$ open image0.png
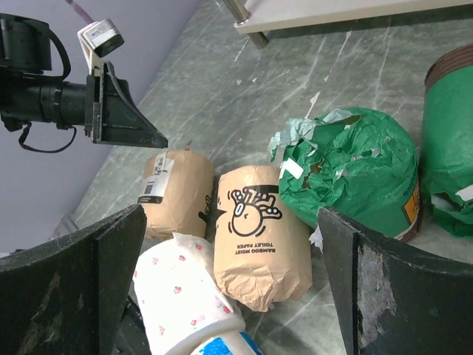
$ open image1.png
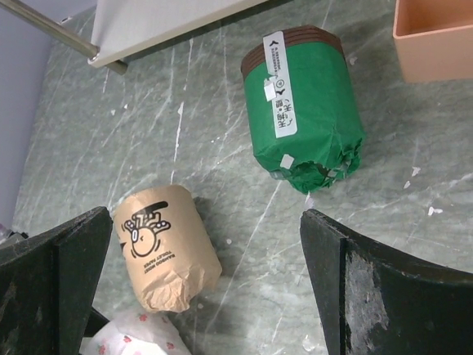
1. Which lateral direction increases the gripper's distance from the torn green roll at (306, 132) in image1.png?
left
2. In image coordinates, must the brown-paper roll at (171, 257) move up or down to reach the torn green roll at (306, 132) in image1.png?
up
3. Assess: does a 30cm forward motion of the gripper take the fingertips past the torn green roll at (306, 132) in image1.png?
yes
